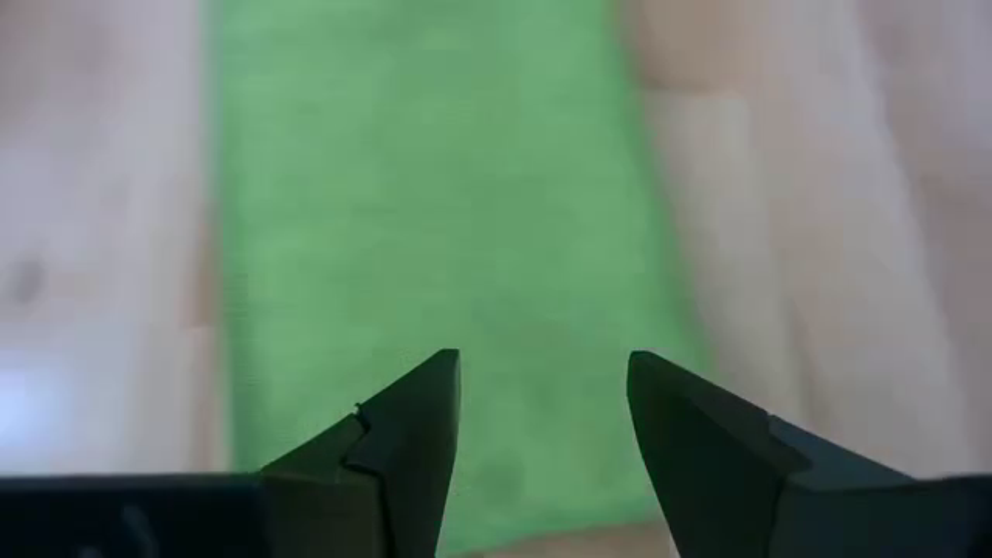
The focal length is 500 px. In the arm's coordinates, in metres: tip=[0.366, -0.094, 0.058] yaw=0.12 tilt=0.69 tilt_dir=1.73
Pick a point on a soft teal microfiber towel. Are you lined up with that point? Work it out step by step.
Soft teal microfiber towel: pixel (445, 222)
Spot straight below the gripper: (538, 397)
Offset right in the picture: about -0.030 m
Offset up in the picture: about 0.058 m
Picture right, in the arm's axes = (cos(yaw), sin(yaw)) = (cos(0.12), sin(0.12)) = (0.993, 0.120)
Picture up, in the arm's axes = (-sin(yaw), cos(yaw)) = (-0.120, 0.993)
Move = offset right * picture right + offset up * picture up = -0.030 * (0.993, 0.120) + 0.058 * (-0.120, 0.993) = (-0.037, 0.054) m
Goal = tip + move = (0.366, -0.094) + (-0.037, 0.054) = (0.329, -0.040) m
Length of the move = sqrt((-0.037)^2 + 0.054^2) = 0.065 m
Lined up (within 0.02 m)? 0.065 >= 0.02, so no
